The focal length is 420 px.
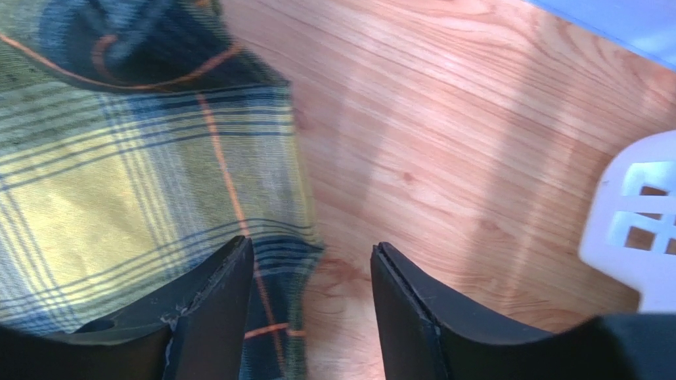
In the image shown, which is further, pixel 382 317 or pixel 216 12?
pixel 216 12

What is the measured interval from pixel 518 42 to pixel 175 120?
0.515 ft

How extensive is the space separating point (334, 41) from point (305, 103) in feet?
0.10

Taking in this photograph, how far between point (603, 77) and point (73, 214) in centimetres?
23.5

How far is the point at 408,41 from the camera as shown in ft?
0.64

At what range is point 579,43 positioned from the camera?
207mm

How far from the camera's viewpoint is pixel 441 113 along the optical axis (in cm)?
19.6

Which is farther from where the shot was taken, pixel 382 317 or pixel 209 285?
pixel 382 317

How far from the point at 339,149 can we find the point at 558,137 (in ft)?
0.34

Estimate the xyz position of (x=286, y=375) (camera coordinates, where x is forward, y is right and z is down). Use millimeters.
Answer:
(178, -22, 80)

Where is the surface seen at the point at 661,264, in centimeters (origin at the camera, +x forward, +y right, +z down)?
(14.6, 10.8, 2.5)

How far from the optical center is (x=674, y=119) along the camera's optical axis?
214 millimetres

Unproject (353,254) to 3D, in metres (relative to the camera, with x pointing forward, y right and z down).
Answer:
(0.190, 0.007, 0.029)

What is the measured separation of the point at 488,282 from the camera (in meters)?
0.20

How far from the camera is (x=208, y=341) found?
0.09m

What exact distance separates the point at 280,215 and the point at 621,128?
6.60 inches

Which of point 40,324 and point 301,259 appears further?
point 301,259

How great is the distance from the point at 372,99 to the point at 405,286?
110mm

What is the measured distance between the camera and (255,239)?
0.558ft

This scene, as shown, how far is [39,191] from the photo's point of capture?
0.13 meters

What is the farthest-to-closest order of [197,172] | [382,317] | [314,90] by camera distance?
[314,90]
[197,172]
[382,317]

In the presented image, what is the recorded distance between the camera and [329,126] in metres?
0.19

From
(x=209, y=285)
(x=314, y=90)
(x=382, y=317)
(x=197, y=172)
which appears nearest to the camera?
(x=209, y=285)
